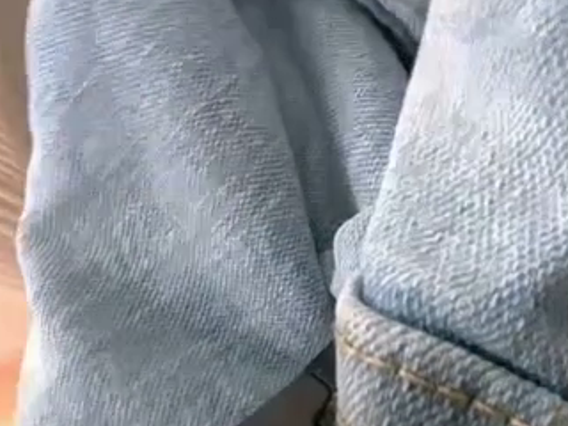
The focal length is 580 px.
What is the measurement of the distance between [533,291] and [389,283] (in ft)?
0.06

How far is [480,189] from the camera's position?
0.222 ft

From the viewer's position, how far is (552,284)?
6.1cm

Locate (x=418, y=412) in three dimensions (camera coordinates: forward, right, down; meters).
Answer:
(0.058, 0.014, 0.021)

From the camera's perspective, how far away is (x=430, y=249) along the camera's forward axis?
6.7 cm

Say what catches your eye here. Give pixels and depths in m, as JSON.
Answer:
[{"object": "denim", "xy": [469, 410], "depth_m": 0.057}]

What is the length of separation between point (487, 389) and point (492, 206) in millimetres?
22

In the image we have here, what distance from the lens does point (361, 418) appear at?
61 mm

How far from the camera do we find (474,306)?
0.06m

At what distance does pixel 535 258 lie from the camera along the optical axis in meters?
0.06

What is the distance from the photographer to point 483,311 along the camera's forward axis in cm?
6.1

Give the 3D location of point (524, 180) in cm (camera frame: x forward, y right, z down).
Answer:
(6.6, 2.9, -0.4)

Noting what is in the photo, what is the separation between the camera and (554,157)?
0.07 metres
